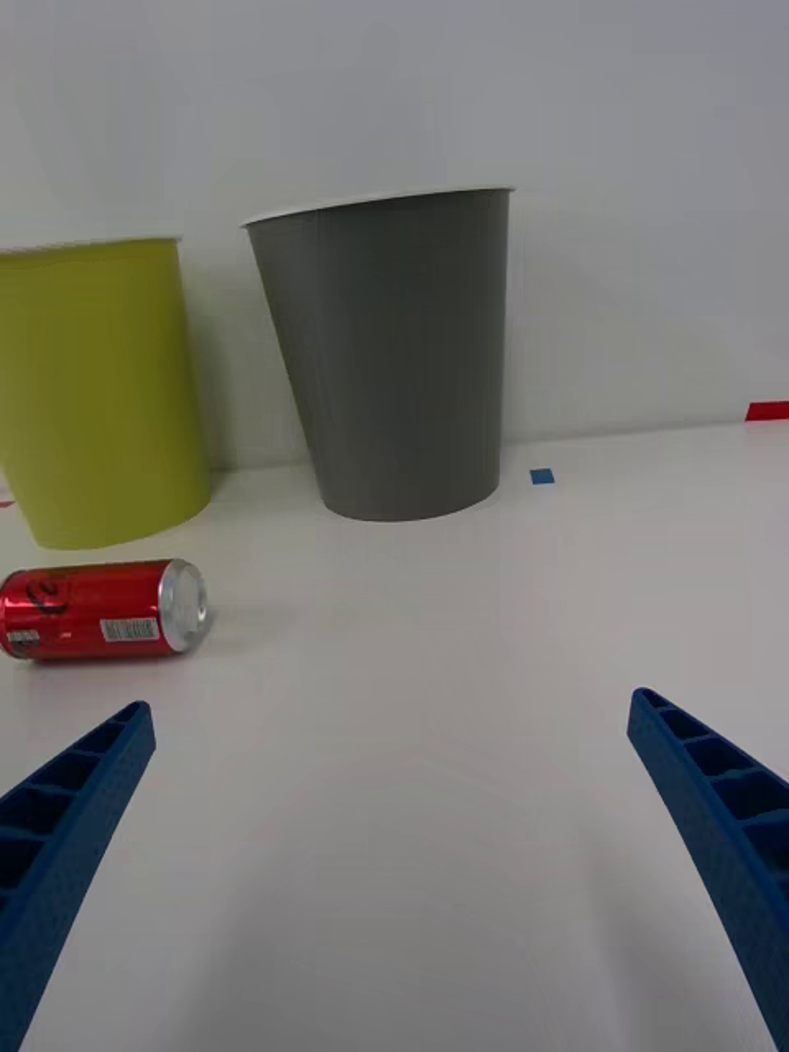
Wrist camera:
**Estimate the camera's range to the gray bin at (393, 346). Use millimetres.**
442 mm

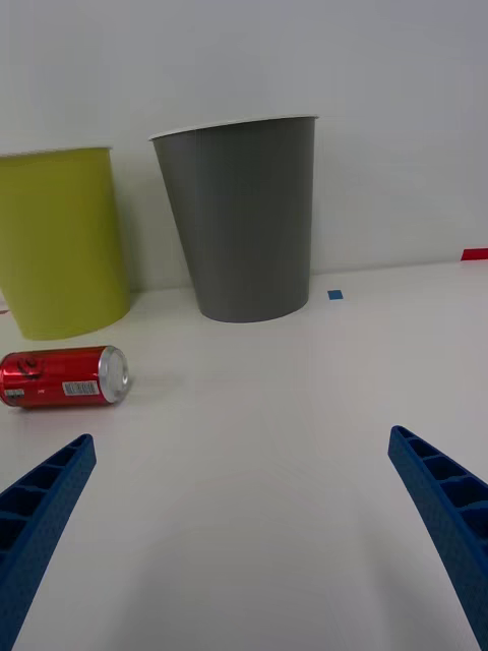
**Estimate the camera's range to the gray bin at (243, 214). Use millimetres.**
442 mm

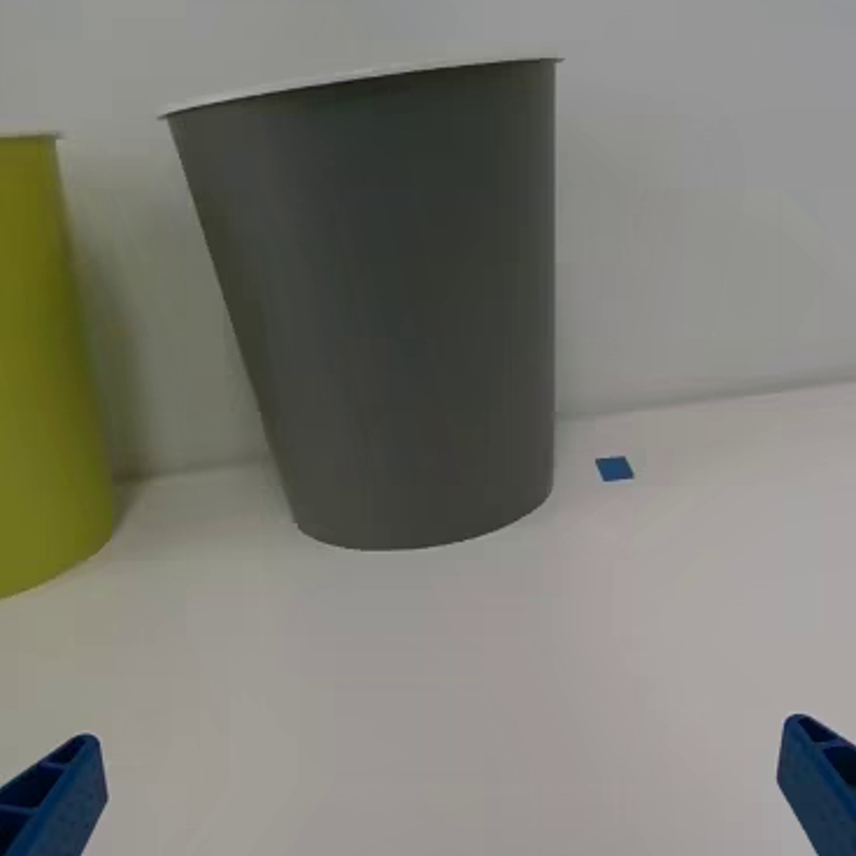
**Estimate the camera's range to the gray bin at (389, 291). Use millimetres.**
419 mm

